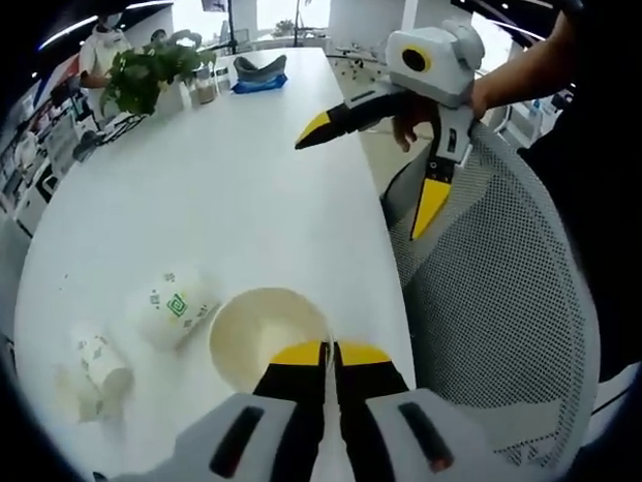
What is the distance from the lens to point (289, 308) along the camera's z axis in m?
0.122

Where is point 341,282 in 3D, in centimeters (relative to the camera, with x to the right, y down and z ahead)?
(2.3, 4.6, 23.8)

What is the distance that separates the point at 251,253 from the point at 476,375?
300 millimetres

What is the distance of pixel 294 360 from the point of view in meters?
0.088

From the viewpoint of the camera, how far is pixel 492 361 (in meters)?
0.148

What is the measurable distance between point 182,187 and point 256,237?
185 millimetres

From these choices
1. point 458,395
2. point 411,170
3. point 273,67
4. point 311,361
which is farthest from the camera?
point 273,67

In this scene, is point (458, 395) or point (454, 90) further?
point (458, 395)

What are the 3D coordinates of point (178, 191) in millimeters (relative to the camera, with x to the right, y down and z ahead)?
(-242, -82, 307)

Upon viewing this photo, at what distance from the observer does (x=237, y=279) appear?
234 millimetres

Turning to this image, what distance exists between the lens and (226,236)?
10.39 inches

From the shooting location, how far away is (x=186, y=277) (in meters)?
0.174

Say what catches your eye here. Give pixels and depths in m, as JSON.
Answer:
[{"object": "table", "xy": [230, 198], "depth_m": 0.300}, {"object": "upright stacked cups", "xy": [176, 309], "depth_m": 0.158}]

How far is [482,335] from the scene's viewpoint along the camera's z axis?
171 mm

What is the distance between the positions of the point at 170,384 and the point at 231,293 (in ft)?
0.451

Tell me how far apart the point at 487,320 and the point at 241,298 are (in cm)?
23.1

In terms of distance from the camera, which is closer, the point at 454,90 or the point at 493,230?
the point at 454,90

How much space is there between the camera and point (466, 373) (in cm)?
17.3
